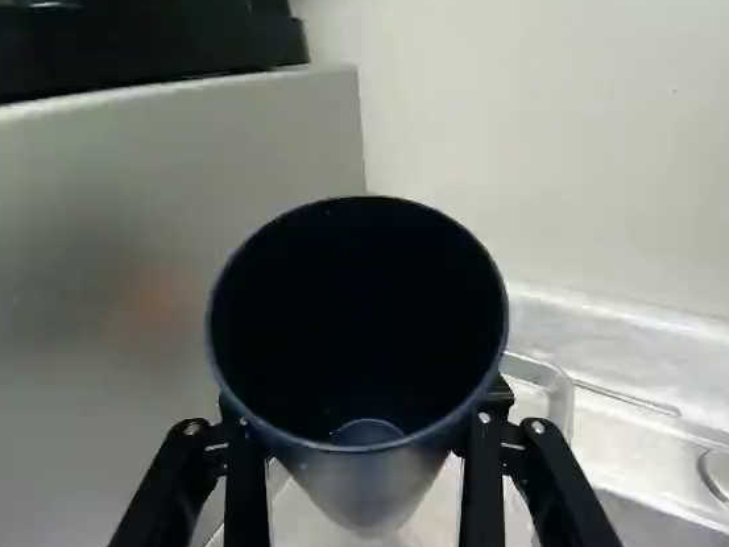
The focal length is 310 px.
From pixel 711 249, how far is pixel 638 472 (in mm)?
211

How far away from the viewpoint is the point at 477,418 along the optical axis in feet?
0.39

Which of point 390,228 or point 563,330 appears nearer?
point 390,228

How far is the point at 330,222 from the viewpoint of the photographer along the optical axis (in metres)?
0.12

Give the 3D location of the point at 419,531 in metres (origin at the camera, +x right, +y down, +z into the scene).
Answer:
(0.045, 0.212, 0.251)

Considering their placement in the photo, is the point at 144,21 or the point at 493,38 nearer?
the point at 144,21

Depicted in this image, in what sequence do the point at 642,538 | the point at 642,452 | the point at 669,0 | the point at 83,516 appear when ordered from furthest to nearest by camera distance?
the point at 642,452
the point at 642,538
the point at 669,0
the point at 83,516

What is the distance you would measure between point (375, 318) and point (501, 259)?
10.91 inches

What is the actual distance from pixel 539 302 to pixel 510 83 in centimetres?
22.4

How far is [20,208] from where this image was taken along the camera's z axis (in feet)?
0.38

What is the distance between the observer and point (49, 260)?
0.410 feet

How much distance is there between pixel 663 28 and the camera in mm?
227

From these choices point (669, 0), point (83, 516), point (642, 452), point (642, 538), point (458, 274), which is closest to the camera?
point (458, 274)

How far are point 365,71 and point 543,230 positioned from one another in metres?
0.26

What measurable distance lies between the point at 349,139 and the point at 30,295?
0.24 metres

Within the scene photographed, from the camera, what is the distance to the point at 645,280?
315mm

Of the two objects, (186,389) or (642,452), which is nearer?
(186,389)

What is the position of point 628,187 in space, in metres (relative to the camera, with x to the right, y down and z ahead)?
(0.238, -0.077, 0.285)

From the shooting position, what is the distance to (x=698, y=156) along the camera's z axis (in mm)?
252

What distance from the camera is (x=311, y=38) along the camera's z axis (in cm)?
35.2

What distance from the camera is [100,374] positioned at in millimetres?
149

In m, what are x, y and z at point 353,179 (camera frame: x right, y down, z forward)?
(-0.011, -0.091, 0.311)

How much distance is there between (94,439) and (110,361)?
0.04 m
